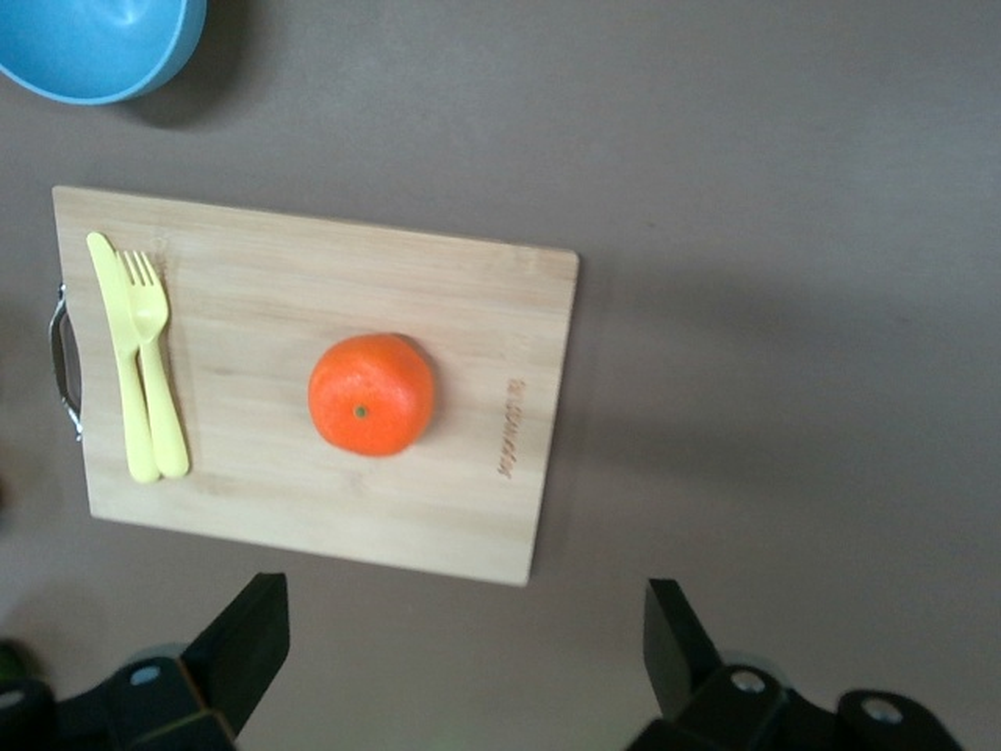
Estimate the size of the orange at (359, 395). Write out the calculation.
Actual size ≈ 7.2 cm
Endpoints: (308, 395), (434, 395)
Apparent size = 434 - 308 = 126 px
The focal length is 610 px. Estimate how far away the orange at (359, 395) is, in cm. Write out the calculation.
Distance from the camera = focal length · actual size / apparent size = 610 · 7.2 / 126 = 34.9 cm
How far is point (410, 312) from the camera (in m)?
0.383
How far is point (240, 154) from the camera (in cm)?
37.1
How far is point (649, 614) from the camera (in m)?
0.147
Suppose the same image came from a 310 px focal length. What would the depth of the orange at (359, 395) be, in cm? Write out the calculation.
Distance from the camera = focal length · actual size / apparent size = 310 · 7.2 / 126 = 17.7 cm
